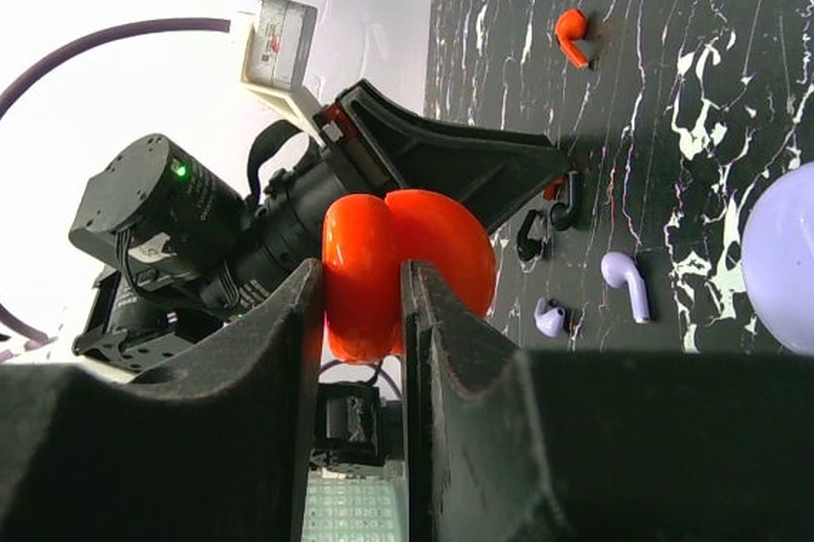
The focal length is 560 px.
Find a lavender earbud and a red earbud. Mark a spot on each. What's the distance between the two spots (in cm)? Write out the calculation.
Lavender earbud: pixel (617, 270), depth ≈ 23.4 cm
Red earbud: pixel (570, 29), depth ≈ 28.4 cm
Offset across the image ≈ 11.7 cm
Depth offset = 28.4 - 23.4 = 5.0 cm
Straight-line distance = sqrt(offset across the image^2 + depth offset^2) = sqrt(11.7^2 + 5.0^2) = 12.7 cm
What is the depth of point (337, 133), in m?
0.267
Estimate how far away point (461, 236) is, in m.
0.162
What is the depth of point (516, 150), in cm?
28.5
